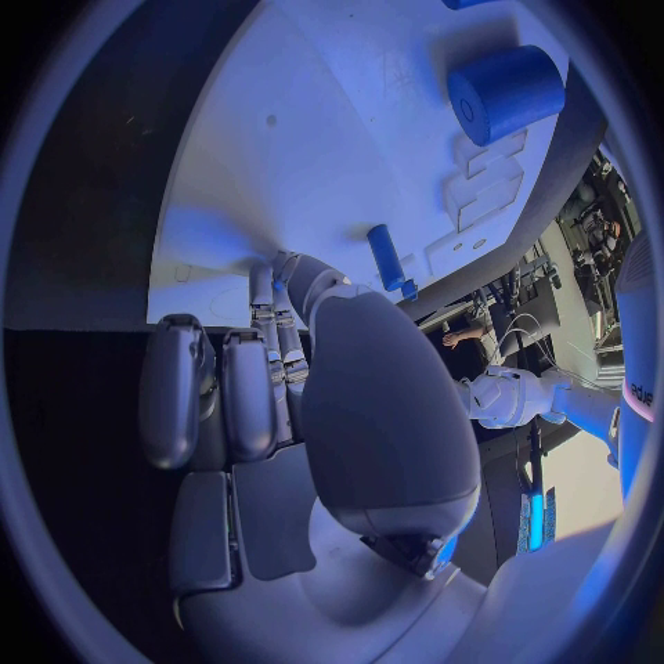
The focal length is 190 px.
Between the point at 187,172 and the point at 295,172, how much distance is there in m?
0.056

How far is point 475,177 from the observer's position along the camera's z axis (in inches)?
3.69

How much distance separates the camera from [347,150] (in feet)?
0.273

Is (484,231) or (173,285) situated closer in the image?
(173,285)

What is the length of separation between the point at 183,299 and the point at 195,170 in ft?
0.372

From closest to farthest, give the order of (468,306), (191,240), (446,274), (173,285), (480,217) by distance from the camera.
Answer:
(191,240) → (173,285) → (480,217) → (446,274) → (468,306)

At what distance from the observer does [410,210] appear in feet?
0.454

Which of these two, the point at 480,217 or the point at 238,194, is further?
the point at 480,217

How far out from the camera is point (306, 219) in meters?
0.121

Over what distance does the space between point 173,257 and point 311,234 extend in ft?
0.340

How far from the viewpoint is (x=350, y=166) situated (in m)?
0.093

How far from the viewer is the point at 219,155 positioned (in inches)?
2.48

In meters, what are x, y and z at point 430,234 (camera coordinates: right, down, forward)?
(0.115, -0.086, 0.177)

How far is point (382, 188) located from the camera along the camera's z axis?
113 millimetres

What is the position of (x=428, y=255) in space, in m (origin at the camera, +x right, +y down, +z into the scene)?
(0.129, -0.077, 0.209)

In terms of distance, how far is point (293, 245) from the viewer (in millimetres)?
141

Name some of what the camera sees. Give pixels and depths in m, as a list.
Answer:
- task board [318, 154]: 0.082 m

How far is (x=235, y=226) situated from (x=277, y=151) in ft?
0.158
